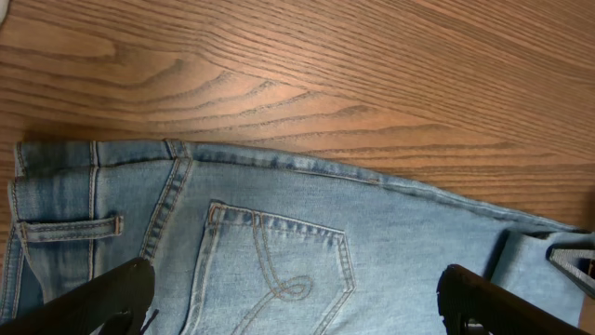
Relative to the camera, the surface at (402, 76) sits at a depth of 25.9 centimetres.
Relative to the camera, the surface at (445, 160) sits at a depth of 29.4 centimetres.
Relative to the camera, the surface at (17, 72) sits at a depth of 17.4 centimetres.
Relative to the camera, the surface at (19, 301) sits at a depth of 19.3 centimetres.
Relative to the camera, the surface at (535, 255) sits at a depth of 34.0 centimetres.
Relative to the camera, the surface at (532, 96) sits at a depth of 31.7 centimetres.
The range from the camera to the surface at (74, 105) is 18.6 centimetres.
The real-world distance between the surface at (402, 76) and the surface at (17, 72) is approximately 26.8 centimetres.
